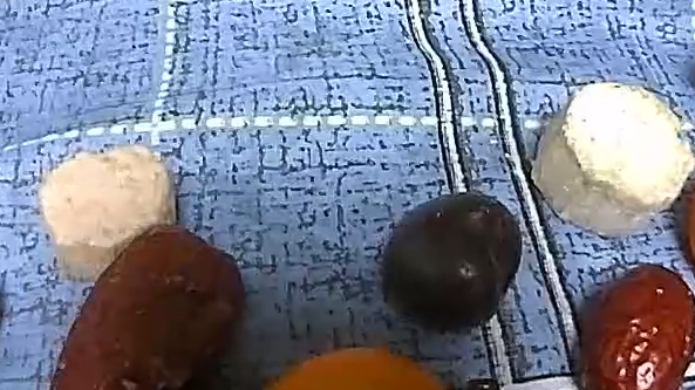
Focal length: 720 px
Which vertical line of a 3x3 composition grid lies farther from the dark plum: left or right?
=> Left.
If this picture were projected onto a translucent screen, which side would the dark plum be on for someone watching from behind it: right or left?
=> Left.
